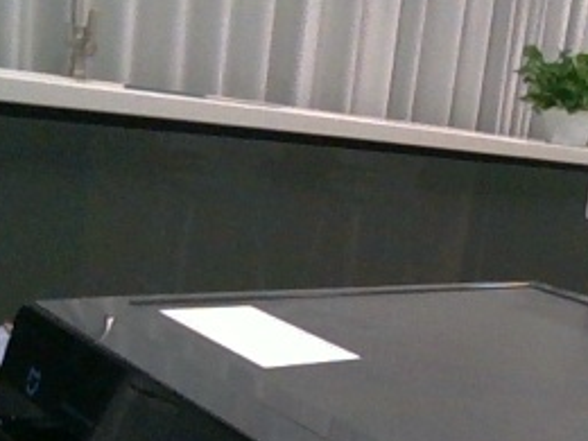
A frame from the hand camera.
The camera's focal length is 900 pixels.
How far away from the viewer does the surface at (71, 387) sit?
Its depth is about 0.543m.
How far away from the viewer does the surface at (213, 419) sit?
Its depth is about 0.439m.
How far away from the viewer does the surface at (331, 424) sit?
Its depth is about 0.445m.
